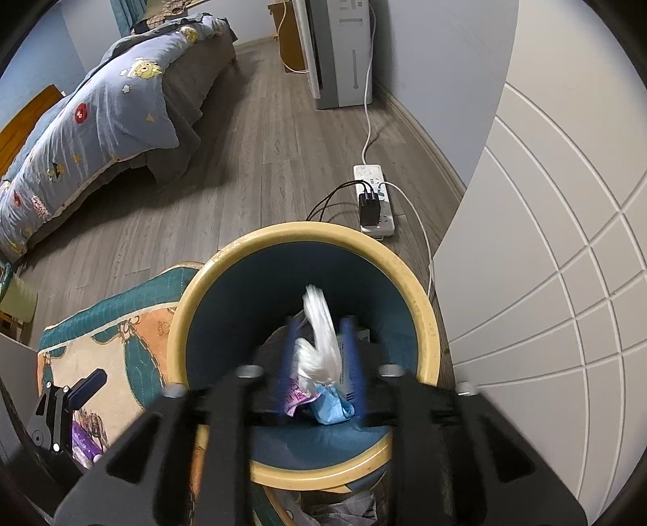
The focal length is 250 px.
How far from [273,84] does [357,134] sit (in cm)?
76.4

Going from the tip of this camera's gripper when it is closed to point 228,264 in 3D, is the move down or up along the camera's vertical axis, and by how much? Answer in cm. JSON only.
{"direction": "up", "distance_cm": 3.7}

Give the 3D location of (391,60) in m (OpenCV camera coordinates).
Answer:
(0.250, -0.719, 0.632)

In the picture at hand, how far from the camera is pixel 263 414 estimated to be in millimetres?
66

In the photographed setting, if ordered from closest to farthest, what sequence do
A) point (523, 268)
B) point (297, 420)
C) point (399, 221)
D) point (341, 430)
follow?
1. point (523, 268)
2. point (341, 430)
3. point (297, 420)
4. point (399, 221)

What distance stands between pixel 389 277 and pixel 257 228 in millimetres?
449

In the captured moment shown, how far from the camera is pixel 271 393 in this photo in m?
0.074

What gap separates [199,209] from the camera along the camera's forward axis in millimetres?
672

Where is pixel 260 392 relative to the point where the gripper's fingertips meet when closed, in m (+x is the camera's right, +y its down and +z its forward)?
(-0.021, 0.006, -0.055)

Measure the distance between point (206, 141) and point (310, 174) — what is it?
54.6 centimetres

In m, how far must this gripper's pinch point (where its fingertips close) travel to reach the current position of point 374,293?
0.161

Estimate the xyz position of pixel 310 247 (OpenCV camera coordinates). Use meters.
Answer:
(-0.011, -0.019, 0.264)

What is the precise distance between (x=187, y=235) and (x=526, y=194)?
0.734m

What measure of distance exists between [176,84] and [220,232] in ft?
2.117

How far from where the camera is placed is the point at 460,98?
0.394 m

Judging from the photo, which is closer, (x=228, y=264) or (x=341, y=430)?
(x=228, y=264)

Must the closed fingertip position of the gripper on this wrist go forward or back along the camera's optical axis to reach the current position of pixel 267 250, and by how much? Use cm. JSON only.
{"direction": "forward", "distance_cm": 13.5}

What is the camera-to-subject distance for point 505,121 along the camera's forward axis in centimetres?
16.8

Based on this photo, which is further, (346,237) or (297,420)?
(297,420)

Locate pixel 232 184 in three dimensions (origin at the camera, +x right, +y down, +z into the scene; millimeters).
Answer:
(-269, -247, 702)

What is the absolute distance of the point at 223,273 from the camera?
0.253 m

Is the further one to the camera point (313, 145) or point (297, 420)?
point (313, 145)

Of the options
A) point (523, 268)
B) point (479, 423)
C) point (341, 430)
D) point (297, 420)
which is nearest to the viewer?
point (479, 423)

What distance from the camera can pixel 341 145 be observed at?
728 mm

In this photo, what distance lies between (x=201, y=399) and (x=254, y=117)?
3.635 ft

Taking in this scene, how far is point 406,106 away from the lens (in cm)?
67.7

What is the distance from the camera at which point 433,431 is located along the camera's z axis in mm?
51
